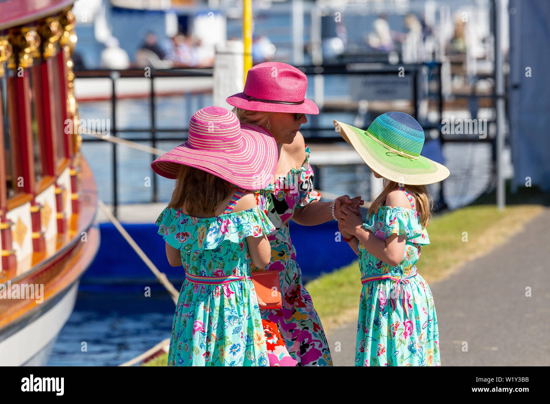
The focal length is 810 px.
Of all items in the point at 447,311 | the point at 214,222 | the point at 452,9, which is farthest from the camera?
the point at 452,9

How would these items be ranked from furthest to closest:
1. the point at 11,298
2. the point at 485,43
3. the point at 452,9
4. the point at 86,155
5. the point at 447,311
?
the point at 452,9 > the point at 485,43 > the point at 86,155 > the point at 447,311 > the point at 11,298

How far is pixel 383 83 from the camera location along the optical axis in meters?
9.87

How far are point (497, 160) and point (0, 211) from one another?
5874 mm

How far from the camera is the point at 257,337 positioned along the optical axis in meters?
2.86

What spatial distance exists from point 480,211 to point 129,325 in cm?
403

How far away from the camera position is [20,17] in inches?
187

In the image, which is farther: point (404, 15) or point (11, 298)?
point (404, 15)

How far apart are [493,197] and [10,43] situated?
6.66 metres

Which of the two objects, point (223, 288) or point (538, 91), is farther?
point (538, 91)

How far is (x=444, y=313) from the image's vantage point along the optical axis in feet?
18.6

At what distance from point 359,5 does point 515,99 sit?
26.6 meters

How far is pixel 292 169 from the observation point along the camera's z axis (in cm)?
313

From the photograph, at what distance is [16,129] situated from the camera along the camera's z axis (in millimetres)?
5129

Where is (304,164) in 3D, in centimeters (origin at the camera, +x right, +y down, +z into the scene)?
(12, -15, 318)

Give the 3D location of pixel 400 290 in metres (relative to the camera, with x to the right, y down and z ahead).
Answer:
(0.45, 0.32, 2.94)

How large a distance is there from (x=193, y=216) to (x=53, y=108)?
11.7 ft

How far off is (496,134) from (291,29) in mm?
32840

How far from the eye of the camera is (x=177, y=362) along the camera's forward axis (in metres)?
2.86

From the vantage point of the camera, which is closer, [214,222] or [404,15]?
[214,222]

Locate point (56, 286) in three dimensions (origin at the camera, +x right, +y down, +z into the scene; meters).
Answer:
(-1.50, 0.58, 5.54)

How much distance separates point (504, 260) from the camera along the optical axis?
23.4 ft

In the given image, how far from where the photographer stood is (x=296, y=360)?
3.05 metres
